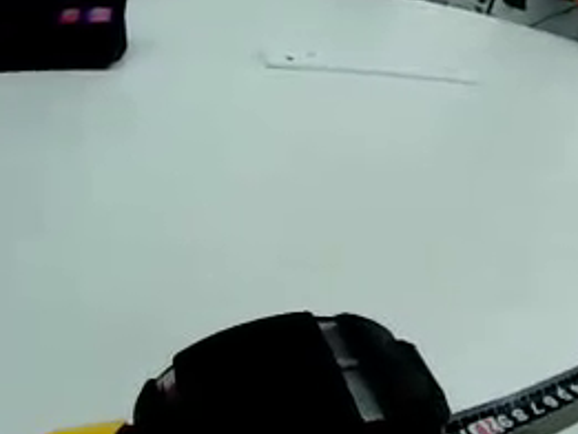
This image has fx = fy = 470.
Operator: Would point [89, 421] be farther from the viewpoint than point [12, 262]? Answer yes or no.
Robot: no
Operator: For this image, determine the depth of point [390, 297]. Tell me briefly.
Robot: Depth: 23.8 cm.
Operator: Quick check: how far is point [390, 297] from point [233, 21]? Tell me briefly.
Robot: Straight line: 52.6 cm.
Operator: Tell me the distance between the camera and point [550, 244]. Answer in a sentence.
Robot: I'd estimate 29.8 cm.
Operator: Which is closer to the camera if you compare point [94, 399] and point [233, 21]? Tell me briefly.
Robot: Point [94, 399], I think.
